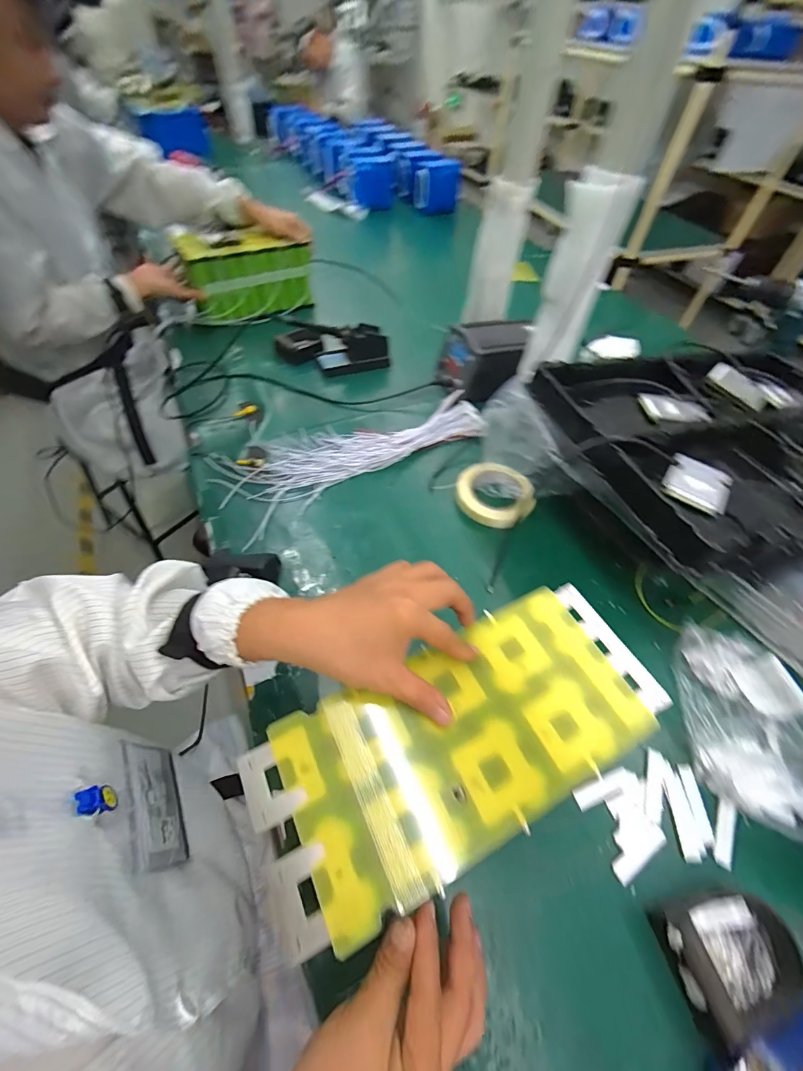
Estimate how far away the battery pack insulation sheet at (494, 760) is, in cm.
30.9
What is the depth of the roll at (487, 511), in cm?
62.6
